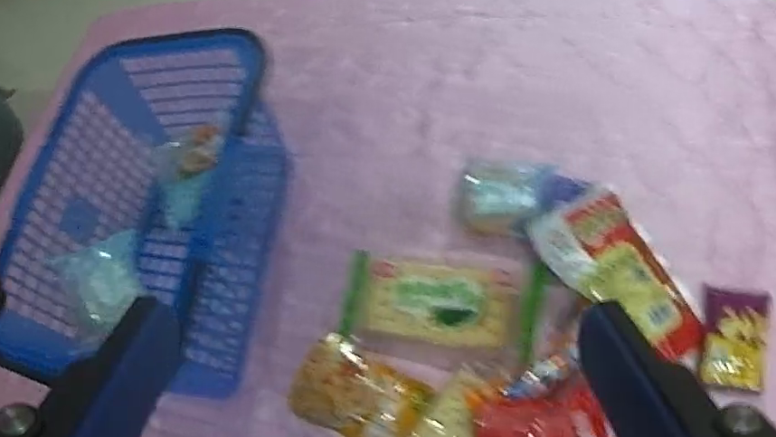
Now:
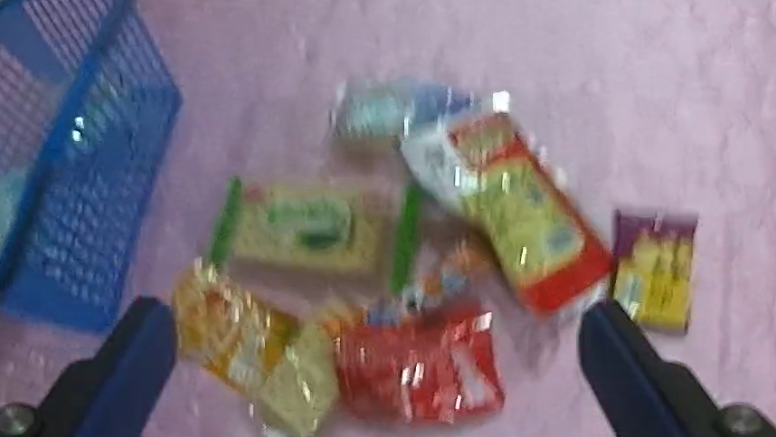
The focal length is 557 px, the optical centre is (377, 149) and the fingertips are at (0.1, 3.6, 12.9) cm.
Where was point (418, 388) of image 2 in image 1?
out of view
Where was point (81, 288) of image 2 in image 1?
[202, 355]
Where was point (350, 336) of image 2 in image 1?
[489, 405]
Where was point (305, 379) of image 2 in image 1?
out of view
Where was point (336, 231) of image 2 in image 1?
[468, 308]
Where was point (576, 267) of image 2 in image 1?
[674, 339]
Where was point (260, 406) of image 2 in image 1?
out of view
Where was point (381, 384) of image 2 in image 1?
out of view
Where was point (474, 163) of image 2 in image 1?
[588, 245]
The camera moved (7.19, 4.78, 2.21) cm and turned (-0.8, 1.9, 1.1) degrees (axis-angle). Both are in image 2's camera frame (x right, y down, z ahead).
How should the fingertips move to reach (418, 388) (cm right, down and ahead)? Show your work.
Match in image 1: out of view, so can't triangulate
Depth by eye ≈ 26.2 cm
Right of the camera ≈ 2.0 cm
Down from the camera ≈ 12.0 cm
Offset = (right, down, depth) - fingertips = (2.0, 12.0, 26.2) - (0.1, 3.6, 12.9) = (1.9, 8.4, 13.3) cm
Between the fingers? no
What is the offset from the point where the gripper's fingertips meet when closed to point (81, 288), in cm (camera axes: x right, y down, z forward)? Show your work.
Match in image 1: (202, 355)
Lens distortion: too large to triangulate
Depth by eye ≈ 30.5 cm
Right of the camera ≈ -18.5 cm
Down from the camera ≈ 8.6 cm
Offset = (right, down, depth) - fingertips = (-18.5, 8.6, 30.5) - (0.1, 3.6, 12.9) = (-18.6, 5.0, 17.6) cm
Between the fingers? no
